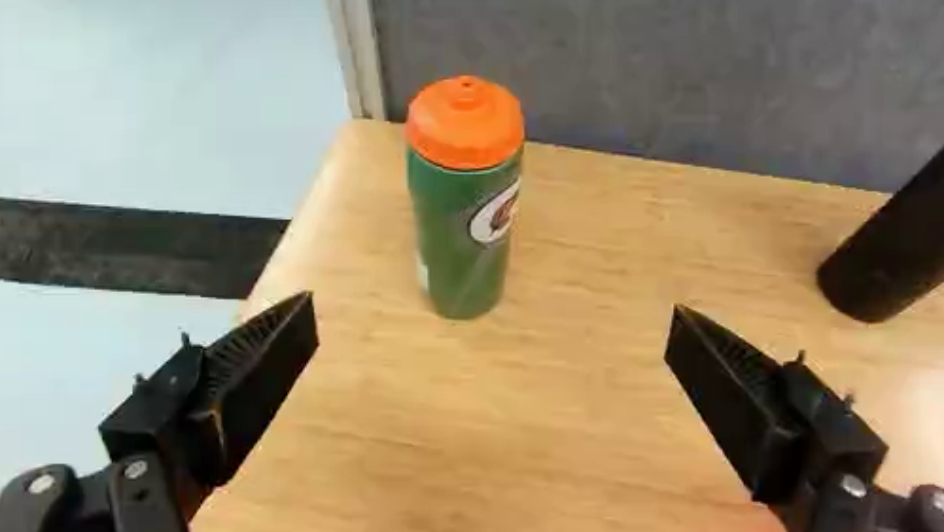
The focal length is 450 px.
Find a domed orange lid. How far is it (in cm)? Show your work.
Pixel: (462, 120)
Opposite edges: (407, 123), (523, 123)
Apparent size = 523 - 407 = 116 px
True size ~ 6.7 cm
Distance = focal length * true size / apparent size = 450 * 6.7 / 116 = 26.0 cm
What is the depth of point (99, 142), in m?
1.493
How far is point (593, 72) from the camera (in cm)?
50.2
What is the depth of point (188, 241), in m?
1.252
